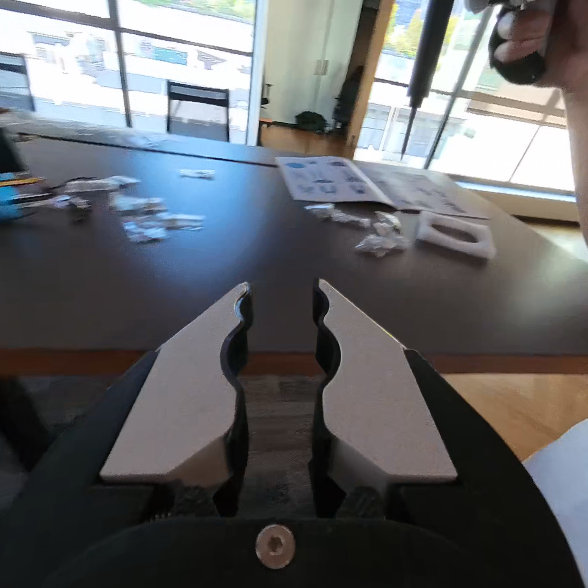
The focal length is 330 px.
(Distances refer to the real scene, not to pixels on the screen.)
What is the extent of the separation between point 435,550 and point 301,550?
0.065ft

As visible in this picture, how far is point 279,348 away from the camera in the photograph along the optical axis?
29.2 cm

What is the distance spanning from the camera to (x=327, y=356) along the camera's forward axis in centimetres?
10.2

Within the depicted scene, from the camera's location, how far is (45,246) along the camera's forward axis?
1.187ft

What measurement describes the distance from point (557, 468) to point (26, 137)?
922mm

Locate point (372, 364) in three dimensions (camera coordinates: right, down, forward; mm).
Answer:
(21, 19, 89)

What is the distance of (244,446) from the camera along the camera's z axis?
0.255 feet

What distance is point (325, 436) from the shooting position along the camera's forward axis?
0.228ft

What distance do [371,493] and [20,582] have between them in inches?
2.23

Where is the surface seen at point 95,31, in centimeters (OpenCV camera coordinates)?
(-171.3, -224.9, 297.8)

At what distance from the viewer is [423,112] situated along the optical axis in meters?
3.848

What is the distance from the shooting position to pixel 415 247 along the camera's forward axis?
530 millimetres

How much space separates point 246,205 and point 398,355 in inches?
19.66

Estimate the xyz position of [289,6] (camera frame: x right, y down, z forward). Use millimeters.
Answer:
(-35, -2111, 2606)

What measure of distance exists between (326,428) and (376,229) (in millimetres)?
490

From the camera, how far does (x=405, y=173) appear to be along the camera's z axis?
0.922 meters

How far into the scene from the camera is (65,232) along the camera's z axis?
0.390 metres
